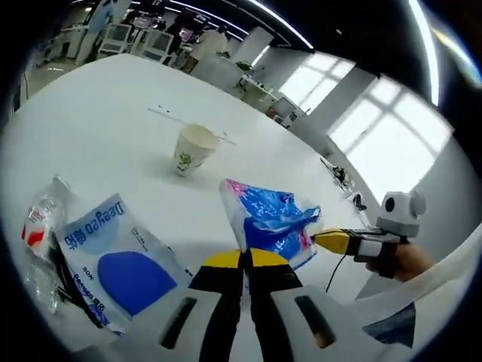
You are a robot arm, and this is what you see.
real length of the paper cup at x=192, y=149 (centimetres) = 8
